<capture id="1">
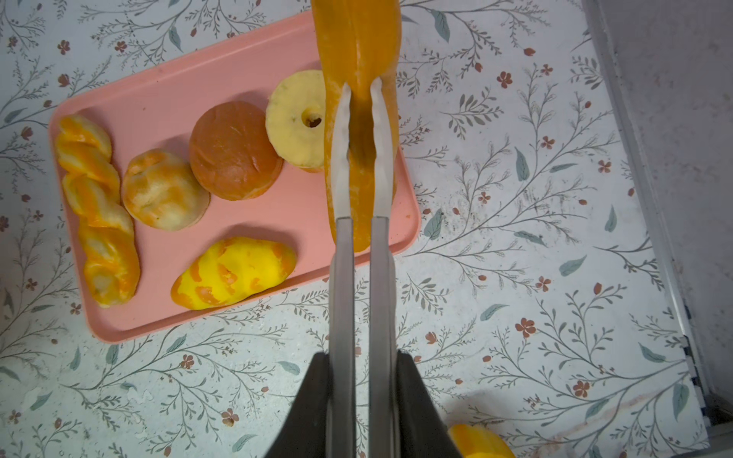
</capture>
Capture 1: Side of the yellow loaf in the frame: left.
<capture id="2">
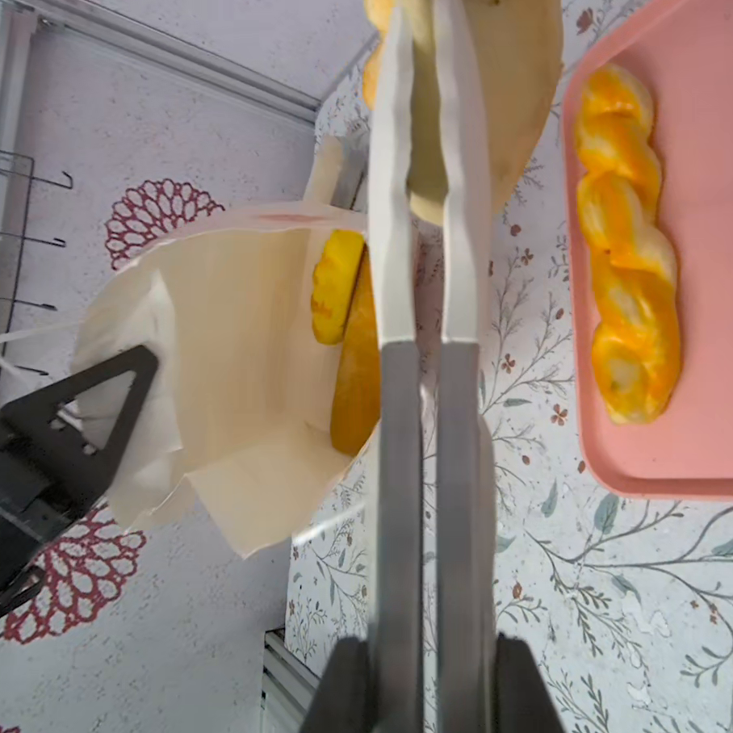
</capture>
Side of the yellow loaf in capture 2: right.
